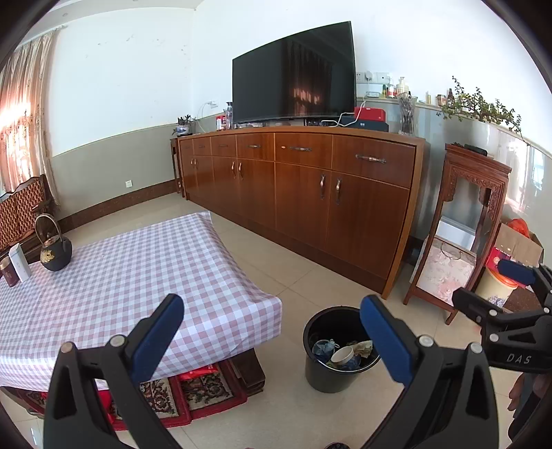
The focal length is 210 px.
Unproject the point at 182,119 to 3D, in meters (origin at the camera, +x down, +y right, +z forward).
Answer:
(-1.463, -1.099, 2.205)

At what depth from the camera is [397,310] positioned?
0.858 metres

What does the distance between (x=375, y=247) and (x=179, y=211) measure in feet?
6.245

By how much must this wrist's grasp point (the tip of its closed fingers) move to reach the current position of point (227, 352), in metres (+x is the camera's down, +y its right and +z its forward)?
(0.204, -0.086, 0.249)

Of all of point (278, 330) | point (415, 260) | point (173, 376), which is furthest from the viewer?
point (415, 260)

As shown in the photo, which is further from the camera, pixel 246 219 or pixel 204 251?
pixel 246 219

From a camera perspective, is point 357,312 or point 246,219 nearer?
point 357,312

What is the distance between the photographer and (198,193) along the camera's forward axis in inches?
83.44

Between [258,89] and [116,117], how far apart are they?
1.917 meters

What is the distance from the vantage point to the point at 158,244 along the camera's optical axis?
571mm

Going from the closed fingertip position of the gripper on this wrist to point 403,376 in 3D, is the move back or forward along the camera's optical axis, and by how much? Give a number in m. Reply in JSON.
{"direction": "back", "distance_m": 0.073}

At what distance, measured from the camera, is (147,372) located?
0.210ft

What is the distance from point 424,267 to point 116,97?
132.95 inches

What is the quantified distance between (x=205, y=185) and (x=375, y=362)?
1940mm

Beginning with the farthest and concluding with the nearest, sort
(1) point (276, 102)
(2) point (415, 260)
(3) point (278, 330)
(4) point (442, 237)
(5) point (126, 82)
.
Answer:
(5) point (126, 82) → (1) point (276, 102) → (2) point (415, 260) → (4) point (442, 237) → (3) point (278, 330)

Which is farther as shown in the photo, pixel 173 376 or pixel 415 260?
pixel 415 260

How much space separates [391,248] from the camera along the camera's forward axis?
0.843m

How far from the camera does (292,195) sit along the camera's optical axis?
1.180 meters

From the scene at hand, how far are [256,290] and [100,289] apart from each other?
1.293ft

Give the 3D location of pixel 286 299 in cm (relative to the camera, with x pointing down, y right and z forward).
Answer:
(31.0, 8.4, 99.0)

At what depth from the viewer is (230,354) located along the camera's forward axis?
39.9cm

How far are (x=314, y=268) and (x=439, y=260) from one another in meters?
0.700

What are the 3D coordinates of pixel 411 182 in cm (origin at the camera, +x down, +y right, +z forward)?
(-20.8, 56.0, 68.1)

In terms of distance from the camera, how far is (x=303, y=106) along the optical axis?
1178 millimetres

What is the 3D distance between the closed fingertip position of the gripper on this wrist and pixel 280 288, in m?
0.966

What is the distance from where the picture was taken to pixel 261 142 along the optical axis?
120.3 centimetres

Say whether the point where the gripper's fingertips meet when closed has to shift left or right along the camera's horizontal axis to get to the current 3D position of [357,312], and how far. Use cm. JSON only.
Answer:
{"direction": "right", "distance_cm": 27.9}
